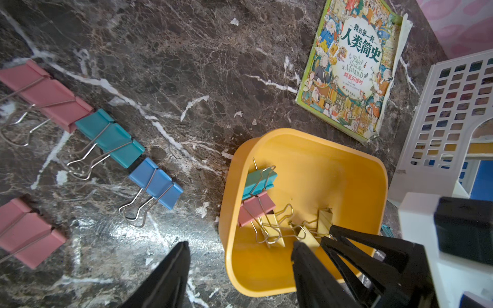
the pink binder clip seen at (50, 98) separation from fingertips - 7.2 in
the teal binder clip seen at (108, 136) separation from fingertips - 5.8 in
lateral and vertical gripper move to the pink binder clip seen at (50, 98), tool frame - 6.0 in left, 2.5 in up
